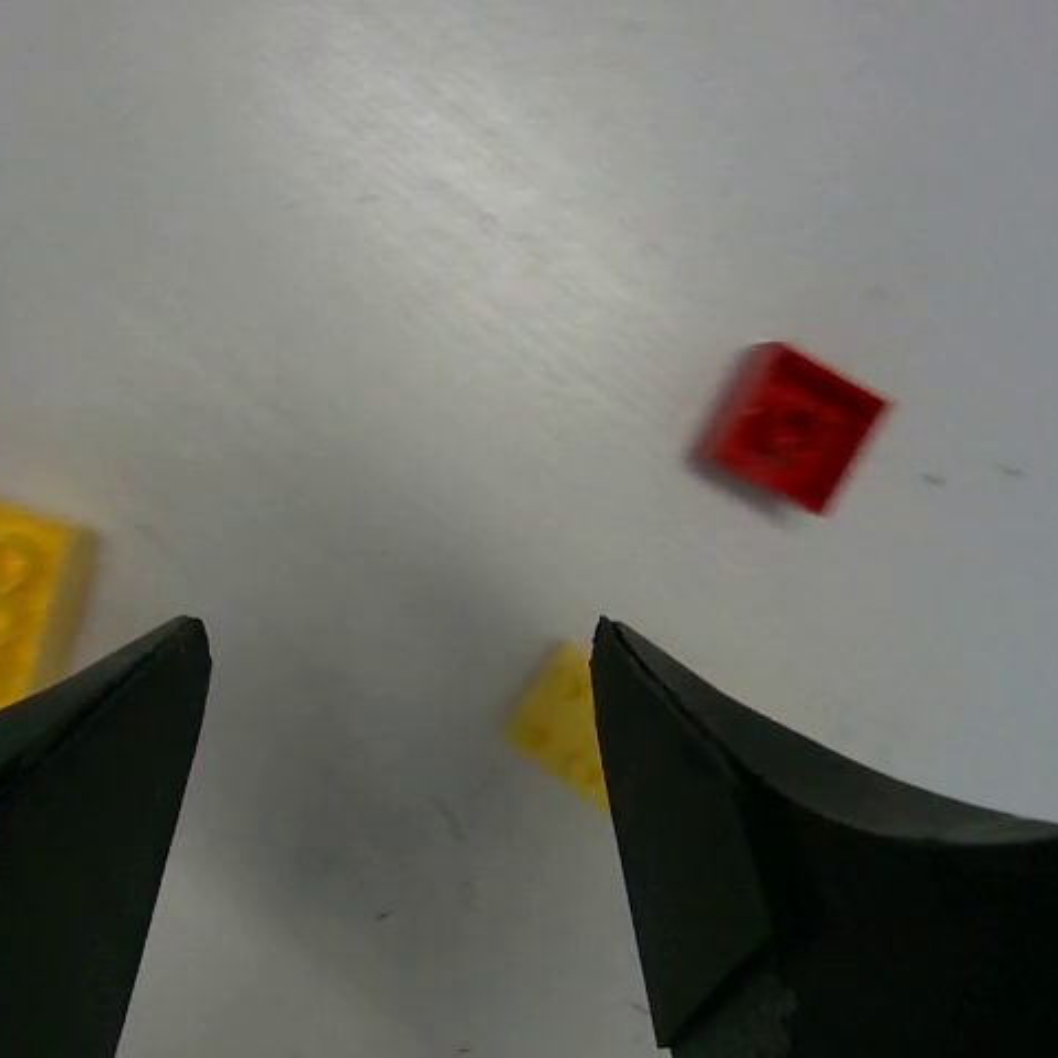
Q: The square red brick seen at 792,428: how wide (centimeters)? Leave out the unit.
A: 3.7
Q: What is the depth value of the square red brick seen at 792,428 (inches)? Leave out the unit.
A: 8.3
